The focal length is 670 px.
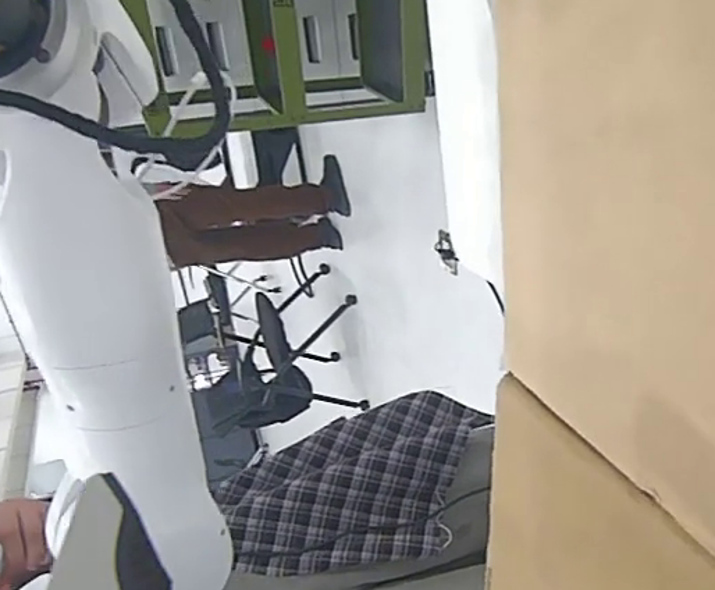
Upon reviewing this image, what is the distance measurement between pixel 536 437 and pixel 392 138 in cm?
240.5

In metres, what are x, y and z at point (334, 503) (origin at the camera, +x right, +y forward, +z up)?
(-0.038, 0.852, -0.269)

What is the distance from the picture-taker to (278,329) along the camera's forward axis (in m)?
3.715

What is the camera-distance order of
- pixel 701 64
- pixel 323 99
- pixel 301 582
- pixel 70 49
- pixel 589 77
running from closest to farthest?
pixel 701 64 < pixel 589 77 < pixel 70 49 < pixel 301 582 < pixel 323 99

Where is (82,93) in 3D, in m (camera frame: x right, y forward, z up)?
(-0.122, 0.343, 0.087)

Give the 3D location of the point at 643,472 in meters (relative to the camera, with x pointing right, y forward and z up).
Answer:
(0.065, 0.143, -0.040)

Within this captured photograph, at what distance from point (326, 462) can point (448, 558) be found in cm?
21.3

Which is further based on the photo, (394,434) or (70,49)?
(394,434)

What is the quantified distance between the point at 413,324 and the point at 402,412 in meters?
1.783

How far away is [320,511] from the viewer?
0.850 meters

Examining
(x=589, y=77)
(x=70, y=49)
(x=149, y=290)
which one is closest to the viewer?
(x=589, y=77)

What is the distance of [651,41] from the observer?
4.82 inches

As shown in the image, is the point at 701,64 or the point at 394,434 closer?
the point at 701,64

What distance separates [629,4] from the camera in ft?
0.417

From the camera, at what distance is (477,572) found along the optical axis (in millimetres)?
822

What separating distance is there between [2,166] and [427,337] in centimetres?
227.3

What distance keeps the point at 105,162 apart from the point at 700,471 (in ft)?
1.053

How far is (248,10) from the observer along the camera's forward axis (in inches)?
72.00

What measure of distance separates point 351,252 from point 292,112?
4.956 ft

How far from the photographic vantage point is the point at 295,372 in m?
3.639

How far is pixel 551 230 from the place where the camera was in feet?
0.551

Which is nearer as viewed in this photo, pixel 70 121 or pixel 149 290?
pixel 70 121

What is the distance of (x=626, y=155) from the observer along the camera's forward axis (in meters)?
0.135
